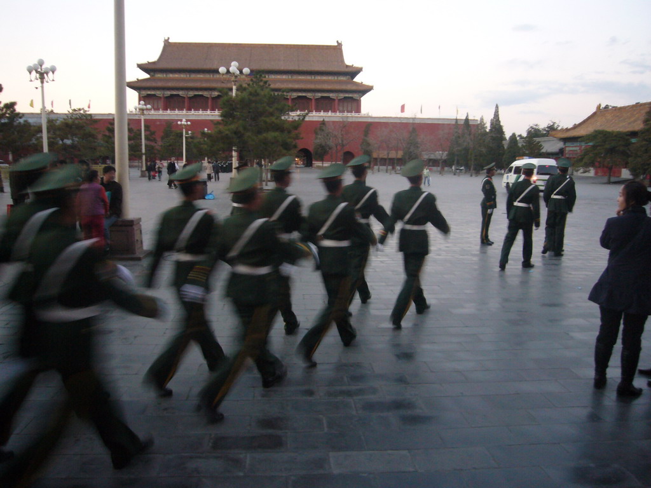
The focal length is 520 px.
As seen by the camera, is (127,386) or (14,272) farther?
(14,272)

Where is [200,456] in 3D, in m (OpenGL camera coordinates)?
(-0.61, -1.04, -2.55)

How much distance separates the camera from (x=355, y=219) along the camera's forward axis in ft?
12.5

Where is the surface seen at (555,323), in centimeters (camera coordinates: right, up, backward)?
(210, -72, -476)

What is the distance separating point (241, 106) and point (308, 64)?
33598 millimetres

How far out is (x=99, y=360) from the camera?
7.97ft

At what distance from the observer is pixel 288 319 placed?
14.3ft

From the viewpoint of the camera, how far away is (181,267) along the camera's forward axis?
312cm

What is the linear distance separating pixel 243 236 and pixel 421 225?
213cm

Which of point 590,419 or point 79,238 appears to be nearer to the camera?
point 79,238

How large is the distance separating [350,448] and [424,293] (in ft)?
10.9

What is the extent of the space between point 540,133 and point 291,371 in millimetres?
50070

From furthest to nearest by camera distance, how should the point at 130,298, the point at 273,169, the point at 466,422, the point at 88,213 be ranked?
1. the point at 88,213
2. the point at 273,169
3. the point at 466,422
4. the point at 130,298

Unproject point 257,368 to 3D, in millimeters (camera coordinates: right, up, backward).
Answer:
(-444, -807, -3373)

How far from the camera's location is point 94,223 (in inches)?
229

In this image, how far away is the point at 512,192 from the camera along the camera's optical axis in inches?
279

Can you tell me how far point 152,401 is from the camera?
10.2ft

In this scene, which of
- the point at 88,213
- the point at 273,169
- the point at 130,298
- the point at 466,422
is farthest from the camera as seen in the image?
the point at 88,213

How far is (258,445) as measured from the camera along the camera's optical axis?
8.72 feet

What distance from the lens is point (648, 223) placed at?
3.13 metres

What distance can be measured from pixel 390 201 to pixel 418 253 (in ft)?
39.6

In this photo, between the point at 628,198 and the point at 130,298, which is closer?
the point at 130,298

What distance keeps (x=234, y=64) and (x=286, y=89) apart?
7.46 m
